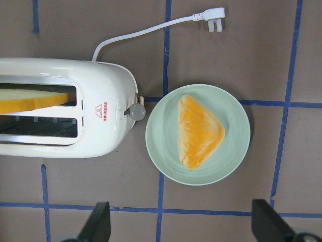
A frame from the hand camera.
Query: How wide is the pastry at (200, 132) where the fingers would close on it, in mm?
Result: Approximately 86mm.
Query: How far are the pastry at (200, 132) and the toaster at (66, 108) from each other, in mm?
Result: Just about 226mm.
